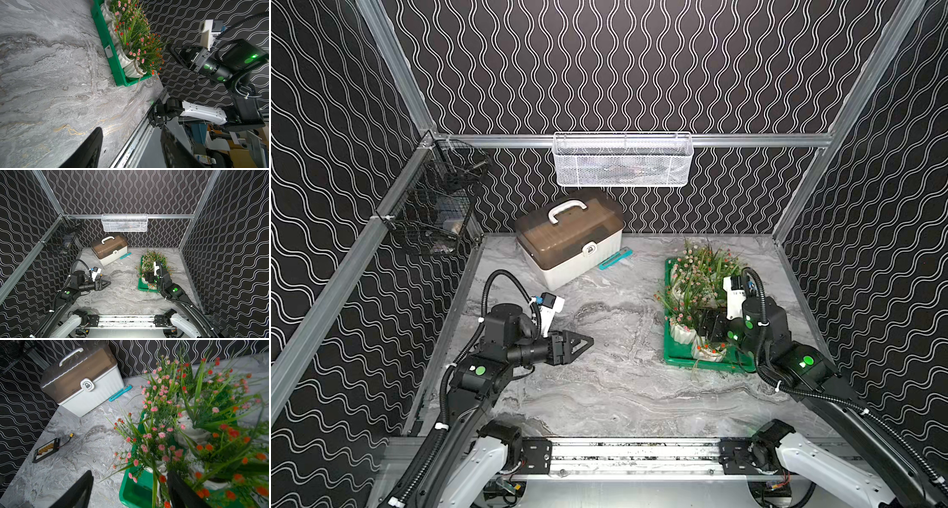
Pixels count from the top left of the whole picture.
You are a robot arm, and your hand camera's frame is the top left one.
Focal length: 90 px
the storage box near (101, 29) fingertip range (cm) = 40.1
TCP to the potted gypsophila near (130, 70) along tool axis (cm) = 30.6
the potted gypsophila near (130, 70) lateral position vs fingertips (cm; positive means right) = -0.6
